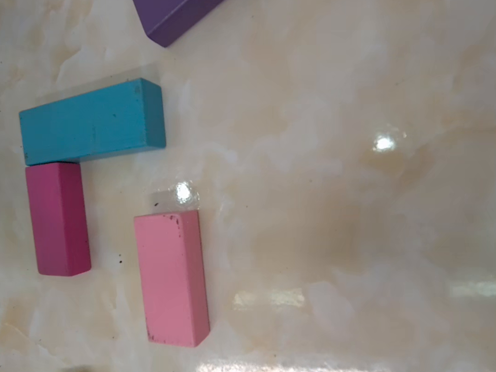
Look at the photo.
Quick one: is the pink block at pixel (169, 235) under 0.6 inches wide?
Nope
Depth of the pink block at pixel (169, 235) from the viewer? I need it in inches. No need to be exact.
I'd estimate 6 inches.
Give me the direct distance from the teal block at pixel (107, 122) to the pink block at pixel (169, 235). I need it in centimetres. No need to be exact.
approx 6 centimetres
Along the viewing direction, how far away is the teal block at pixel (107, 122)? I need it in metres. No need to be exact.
Estimated at 0.15 metres.
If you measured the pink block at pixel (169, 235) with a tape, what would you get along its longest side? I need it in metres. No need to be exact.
It comes to about 0.06 metres.
